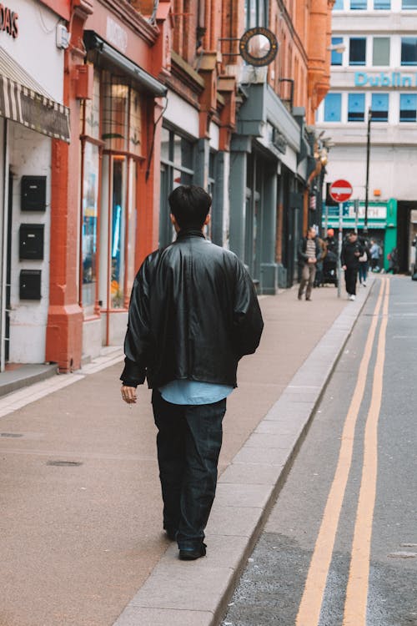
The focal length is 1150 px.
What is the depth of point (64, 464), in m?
7.86
